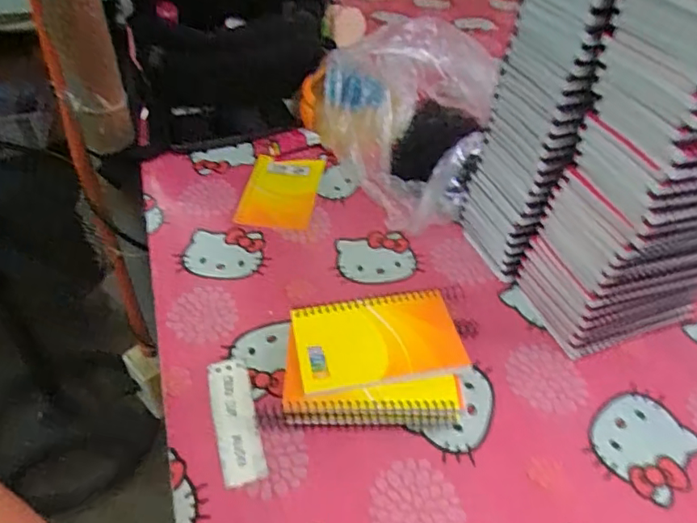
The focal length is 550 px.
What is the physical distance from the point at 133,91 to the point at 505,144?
48.6cm

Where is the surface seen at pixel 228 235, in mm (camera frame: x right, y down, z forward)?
(-125, -27, 576)

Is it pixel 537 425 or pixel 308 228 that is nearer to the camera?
pixel 537 425

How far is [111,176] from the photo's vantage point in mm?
662

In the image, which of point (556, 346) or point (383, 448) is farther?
point (556, 346)

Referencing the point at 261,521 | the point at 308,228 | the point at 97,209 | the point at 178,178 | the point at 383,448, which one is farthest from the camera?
the point at 97,209

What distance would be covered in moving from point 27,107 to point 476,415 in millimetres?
1622

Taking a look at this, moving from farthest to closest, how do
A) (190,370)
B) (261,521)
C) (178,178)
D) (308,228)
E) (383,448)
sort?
1. (178,178)
2. (308,228)
3. (190,370)
4. (383,448)
5. (261,521)

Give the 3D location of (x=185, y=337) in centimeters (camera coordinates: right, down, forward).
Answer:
(-14.3, 6.7, 48.4)

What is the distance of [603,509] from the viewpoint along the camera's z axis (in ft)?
1.245

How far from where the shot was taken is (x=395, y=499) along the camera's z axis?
0.382 metres

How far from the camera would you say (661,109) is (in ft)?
1.304

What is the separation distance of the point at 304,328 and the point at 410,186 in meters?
0.227

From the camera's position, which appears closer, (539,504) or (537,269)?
(539,504)

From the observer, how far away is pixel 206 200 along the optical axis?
0.615 metres

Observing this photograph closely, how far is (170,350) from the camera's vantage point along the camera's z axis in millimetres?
475

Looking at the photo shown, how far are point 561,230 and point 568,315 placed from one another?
7.1 cm

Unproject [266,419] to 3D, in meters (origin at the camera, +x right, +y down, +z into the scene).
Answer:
(-0.062, 0.119, 0.417)

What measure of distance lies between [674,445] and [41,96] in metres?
1.718

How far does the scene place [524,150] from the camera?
47.8cm

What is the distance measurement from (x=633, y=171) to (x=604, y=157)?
0.024m

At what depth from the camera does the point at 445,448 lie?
0.411 metres

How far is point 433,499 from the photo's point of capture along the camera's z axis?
0.384 meters
